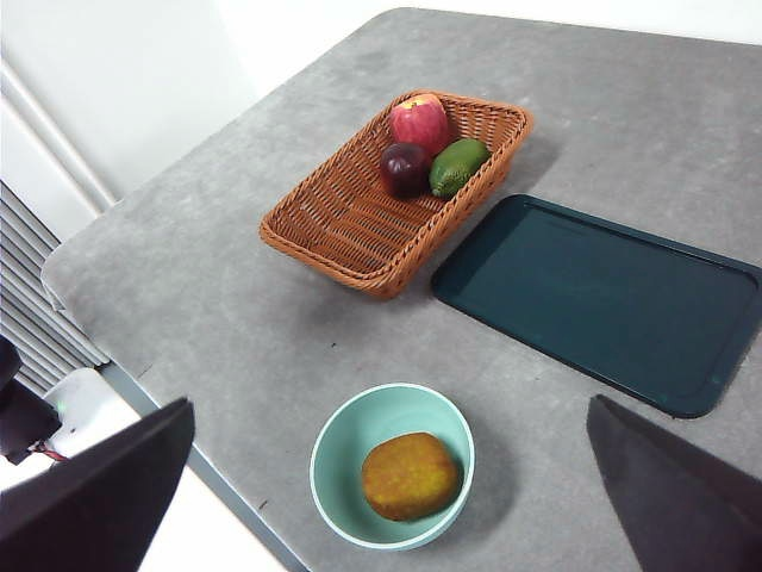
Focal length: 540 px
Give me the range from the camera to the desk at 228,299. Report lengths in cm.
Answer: 61.3
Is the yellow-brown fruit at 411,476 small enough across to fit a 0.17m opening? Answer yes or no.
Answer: Yes
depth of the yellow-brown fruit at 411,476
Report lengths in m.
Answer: 0.384
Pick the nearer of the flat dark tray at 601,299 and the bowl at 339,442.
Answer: bowl
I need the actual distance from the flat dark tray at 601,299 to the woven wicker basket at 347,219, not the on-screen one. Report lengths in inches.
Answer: 11.7
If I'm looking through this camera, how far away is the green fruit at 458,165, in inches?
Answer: 22.4
